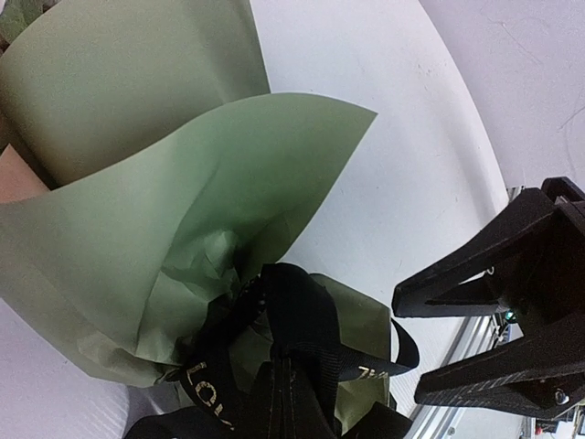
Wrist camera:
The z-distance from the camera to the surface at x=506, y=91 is 42 cm.
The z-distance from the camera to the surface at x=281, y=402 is 7 cm.
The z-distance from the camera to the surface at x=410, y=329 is 27 cm.
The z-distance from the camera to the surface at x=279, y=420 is 6 cm.
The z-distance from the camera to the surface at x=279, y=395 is 7 cm.
